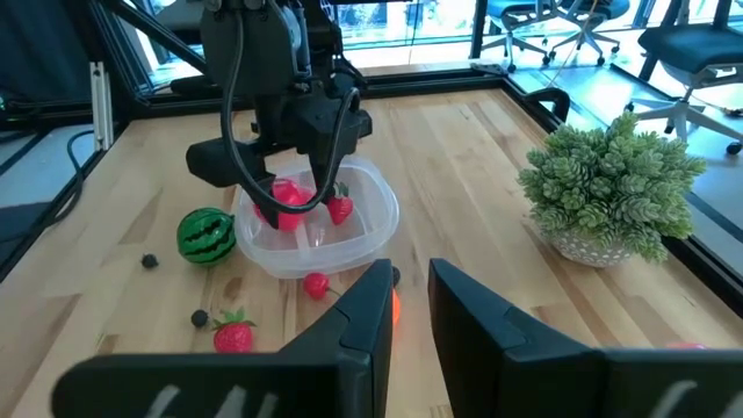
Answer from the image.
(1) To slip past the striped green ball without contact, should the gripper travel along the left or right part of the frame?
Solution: Right
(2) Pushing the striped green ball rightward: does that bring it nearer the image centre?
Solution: Yes
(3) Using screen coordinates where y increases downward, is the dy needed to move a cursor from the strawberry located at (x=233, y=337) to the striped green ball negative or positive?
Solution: Negative
